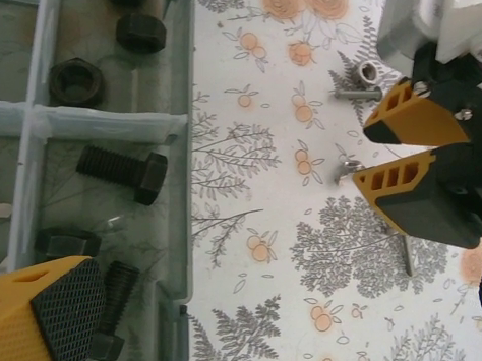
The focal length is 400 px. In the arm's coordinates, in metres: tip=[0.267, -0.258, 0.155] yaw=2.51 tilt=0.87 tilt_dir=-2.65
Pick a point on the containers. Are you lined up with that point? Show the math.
Containers: at (106, 124)
Where the gripper would land if it went straight down: (195, 267)
Gap right in the image ≈ -0.043 m
Gap up in the image ≈ 0.062 m
Image right, in the arm's axes = (cos(yaw), sin(yaw)) = (cos(2.51), sin(2.51)) = (-0.807, 0.590)
Image up, in the arm's axes = (-sin(yaw), cos(yaw)) = (-0.590, -0.807)
Move = gap right × image right + gap up × image up = -0.043 × (-0.807, 0.590) + 0.062 × (-0.590, -0.807) = (-0.002, -0.075) m
New position = tip + move = (0.267, -0.258) + (-0.002, -0.075) = (0.265, -0.333) m
Distance to move = √((-0.002)² + (-0.075)²) = 0.075 m
Lined up (within 0.02 m)? 0.075 ≥ 0.02, so no
